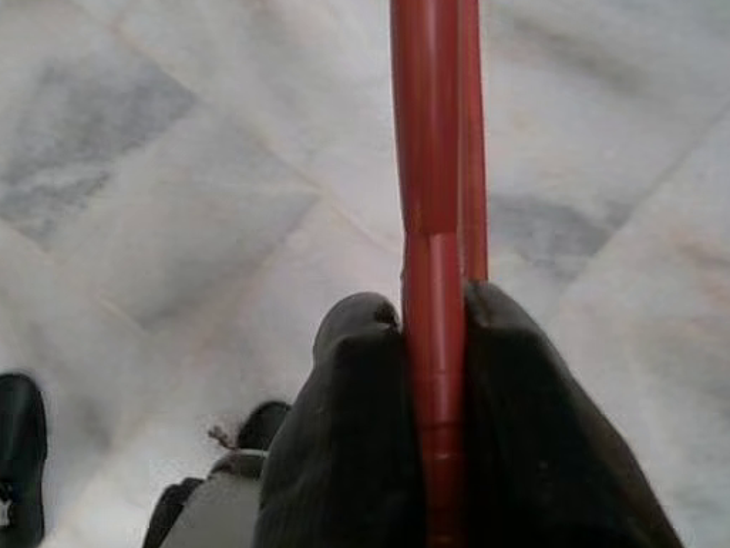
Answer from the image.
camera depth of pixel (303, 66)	66.7 cm
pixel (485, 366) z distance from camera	6.9 cm
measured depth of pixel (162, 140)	64.5 cm
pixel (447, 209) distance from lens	7.4 cm
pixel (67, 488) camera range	59.7 cm
